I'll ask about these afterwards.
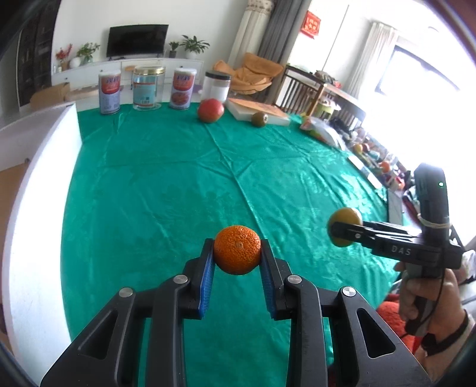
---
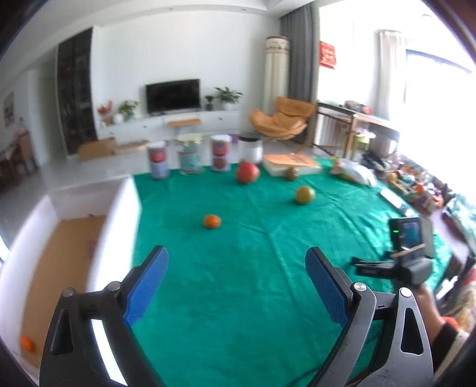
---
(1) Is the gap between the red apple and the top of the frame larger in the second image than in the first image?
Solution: Yes.
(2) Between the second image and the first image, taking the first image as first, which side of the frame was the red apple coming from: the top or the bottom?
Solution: The top.
